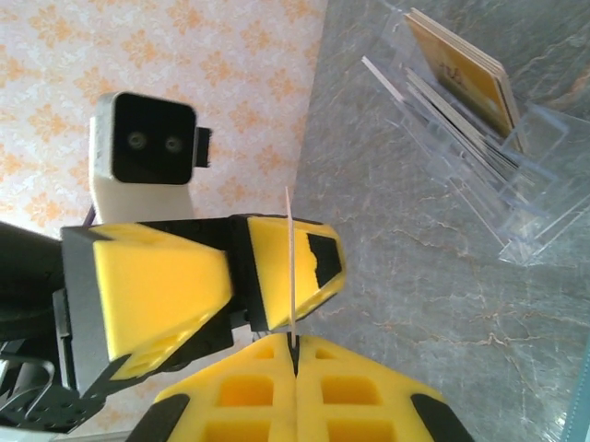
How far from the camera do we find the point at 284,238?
0.163 metres

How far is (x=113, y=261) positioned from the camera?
10.0 centimetres

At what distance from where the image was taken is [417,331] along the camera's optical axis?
1.100 feet

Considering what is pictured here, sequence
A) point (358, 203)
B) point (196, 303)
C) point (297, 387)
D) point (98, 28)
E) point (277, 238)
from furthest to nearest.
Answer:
1. point (98, 28)
2. point (358, 203)
3. point (277, 238)
4. point (196, 303)
5. point (297, 387)

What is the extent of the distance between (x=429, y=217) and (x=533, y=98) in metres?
0.126

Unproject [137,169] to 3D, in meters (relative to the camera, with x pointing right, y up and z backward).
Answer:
(-0.076, 0.023, -0.169)

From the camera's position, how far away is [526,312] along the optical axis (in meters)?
0.241

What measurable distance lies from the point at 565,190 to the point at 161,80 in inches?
23.42

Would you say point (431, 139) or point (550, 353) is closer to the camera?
point (550, 353)

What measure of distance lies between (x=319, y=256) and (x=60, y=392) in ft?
0.716

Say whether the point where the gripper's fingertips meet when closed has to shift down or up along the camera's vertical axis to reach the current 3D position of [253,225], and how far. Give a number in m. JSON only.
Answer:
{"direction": "up", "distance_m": 0.032}

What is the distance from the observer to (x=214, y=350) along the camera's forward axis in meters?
0.176

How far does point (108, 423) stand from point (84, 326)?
2.315 feet

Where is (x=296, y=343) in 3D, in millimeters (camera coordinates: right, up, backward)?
(-1, -29, -83)

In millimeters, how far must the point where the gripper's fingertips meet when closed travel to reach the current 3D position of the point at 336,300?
395

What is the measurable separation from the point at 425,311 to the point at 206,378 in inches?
11.66

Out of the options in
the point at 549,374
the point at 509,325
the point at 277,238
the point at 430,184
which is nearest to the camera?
the point at 277,238

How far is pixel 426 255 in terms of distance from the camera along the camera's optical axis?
0.334 metres

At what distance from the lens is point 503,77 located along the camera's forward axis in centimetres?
14.6

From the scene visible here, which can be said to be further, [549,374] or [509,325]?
[509,325]

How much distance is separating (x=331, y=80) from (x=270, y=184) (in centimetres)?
24.3

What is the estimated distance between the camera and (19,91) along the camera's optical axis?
0.544 metres

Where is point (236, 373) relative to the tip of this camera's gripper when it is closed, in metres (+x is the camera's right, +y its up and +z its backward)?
(-0.012, 0.005, 0.024)

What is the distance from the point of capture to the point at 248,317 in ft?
0.643

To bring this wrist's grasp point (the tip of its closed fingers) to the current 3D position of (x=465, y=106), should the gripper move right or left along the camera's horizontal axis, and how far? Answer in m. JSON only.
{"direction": "right", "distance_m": 0.096}

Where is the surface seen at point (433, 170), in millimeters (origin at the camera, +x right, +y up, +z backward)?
(126, 44, -335)

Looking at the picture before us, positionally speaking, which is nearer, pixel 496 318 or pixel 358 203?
pixel 496 318
